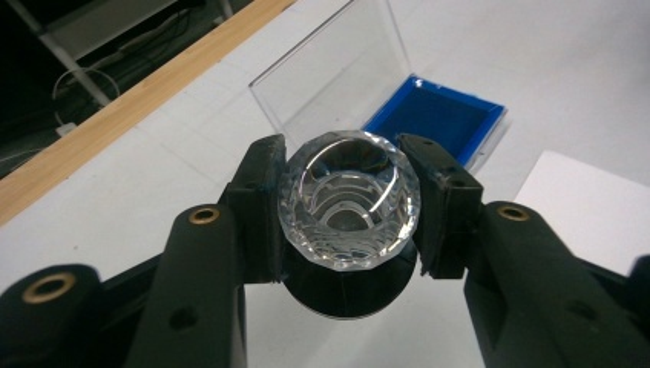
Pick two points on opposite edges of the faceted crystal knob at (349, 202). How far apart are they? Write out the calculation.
Real span: about 4.0 cm
Edges: (349, 131), (349, 270)
Apparent span = 270 - 131 = 139 px
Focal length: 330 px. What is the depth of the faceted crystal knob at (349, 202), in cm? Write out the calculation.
Distance from the camera = focal length * real span / apparent span = 330 * 4.0 / 139 = 9.5 cm
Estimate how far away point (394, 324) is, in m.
0.197
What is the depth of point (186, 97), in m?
0.358
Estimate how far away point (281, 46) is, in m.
0.383
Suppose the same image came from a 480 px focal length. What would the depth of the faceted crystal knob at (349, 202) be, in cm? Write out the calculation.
Distance from the camera = focal length * real span / apparent span = 480 * 4.0 / 139 = 13.8 cm
